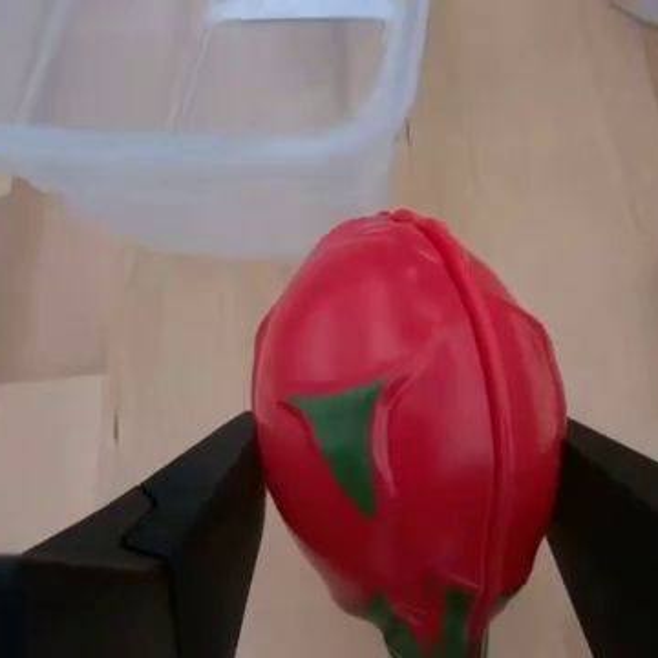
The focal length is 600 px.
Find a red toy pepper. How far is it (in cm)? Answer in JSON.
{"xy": [408, 401], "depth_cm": 7.8}
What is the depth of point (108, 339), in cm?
20.7
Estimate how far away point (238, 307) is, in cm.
20.6
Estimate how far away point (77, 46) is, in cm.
25.8
